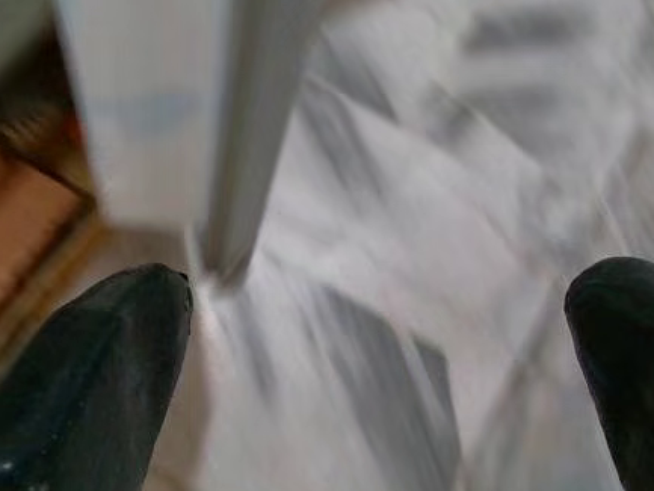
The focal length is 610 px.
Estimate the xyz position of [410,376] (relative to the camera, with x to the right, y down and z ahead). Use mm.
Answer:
(111, 174, 806)

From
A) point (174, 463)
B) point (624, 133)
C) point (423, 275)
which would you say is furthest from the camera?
point (624, 133)

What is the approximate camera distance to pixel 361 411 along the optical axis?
0.768 metres

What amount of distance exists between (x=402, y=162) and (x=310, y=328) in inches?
12.13

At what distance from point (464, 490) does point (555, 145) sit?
0.588m

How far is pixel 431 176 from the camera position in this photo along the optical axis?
942mm

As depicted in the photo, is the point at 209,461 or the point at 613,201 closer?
the point at 209,461

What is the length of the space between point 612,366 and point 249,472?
0.673 m

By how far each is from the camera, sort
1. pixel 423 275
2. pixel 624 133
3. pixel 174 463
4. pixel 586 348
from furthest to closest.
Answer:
pixel 624 133
pixel 423 275
pixel 174 463
pixel 586 348

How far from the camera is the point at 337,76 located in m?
0.979

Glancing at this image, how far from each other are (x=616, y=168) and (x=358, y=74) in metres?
0.472

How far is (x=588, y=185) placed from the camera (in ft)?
3.320

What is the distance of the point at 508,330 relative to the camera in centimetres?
87.1

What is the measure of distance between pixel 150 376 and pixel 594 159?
1.083 m

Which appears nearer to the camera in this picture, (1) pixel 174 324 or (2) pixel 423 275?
(1) pixel 174 324

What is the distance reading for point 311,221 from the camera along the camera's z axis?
864 mm

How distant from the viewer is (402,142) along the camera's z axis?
95.5 centimetres

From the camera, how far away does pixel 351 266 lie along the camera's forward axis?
0.851m

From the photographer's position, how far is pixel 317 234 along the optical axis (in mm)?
858

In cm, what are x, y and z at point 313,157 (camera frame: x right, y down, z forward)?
(-1.9, -12.9, 90.5)

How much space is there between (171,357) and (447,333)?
782 millimetres

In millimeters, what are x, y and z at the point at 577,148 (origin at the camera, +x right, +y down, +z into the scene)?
(429, -165, 1041)
